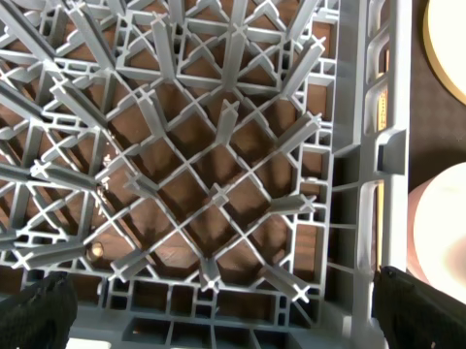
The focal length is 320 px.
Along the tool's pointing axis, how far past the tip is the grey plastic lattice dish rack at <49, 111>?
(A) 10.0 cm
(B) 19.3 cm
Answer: B
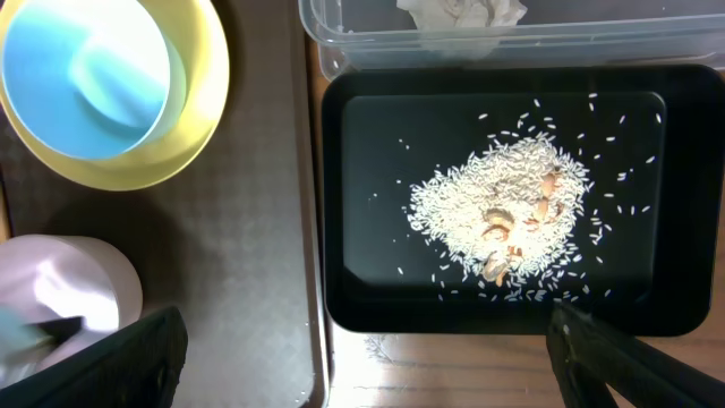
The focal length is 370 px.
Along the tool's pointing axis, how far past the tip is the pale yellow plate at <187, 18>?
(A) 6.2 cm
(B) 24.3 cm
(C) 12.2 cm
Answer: B
